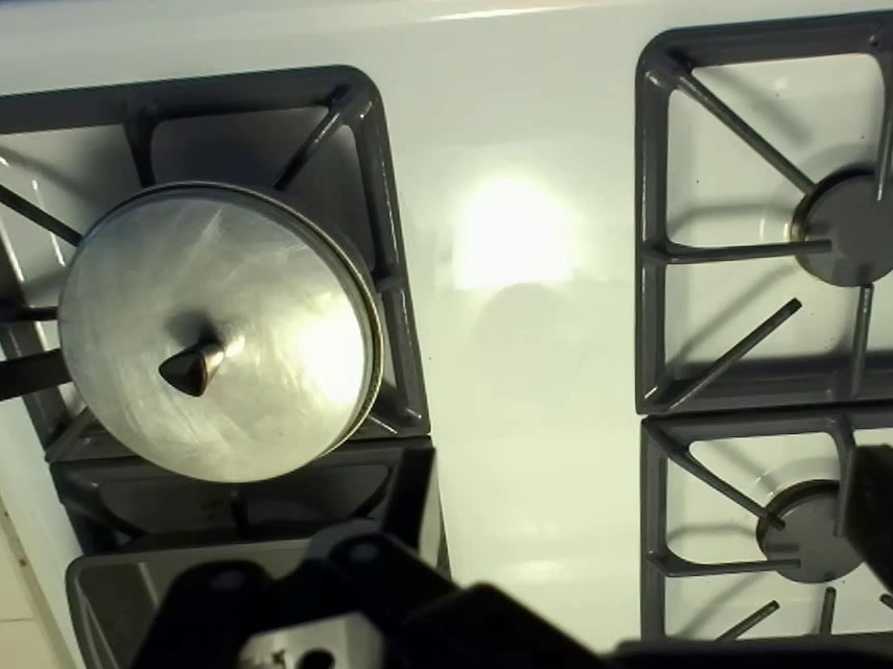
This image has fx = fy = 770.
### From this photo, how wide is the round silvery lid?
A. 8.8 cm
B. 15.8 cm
B

